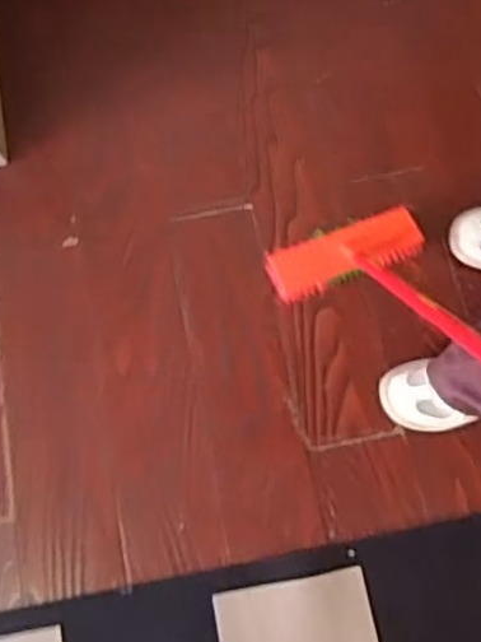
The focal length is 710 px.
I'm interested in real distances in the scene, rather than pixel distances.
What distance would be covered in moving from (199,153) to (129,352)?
0.36 metres

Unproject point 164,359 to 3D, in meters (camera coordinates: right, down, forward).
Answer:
(-0.123, 0.057, 1.174)

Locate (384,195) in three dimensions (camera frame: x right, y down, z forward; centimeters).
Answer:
(25.0, -21.9, 122.8)

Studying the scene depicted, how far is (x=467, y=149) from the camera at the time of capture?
1246 mm

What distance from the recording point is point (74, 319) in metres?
1.17

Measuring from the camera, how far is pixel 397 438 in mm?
1178

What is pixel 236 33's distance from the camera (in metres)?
1.27

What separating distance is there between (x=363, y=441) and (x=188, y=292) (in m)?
0.36

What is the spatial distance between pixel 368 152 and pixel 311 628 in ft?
2.45

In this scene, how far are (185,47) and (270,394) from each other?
64.0 cm

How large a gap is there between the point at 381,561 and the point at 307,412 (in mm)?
229

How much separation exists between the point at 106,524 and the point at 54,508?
85 mm

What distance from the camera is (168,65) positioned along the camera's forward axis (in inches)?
49.09

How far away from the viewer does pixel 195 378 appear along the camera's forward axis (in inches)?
46.24

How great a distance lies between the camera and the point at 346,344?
1.19m

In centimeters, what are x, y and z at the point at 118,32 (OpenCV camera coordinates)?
(-22.6, -53.5, 124.3)

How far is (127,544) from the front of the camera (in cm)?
113.5

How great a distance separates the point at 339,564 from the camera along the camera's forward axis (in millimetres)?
1137

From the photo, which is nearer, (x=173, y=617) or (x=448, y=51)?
(x=173, y=617)

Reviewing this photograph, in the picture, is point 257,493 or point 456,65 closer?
point 257,493
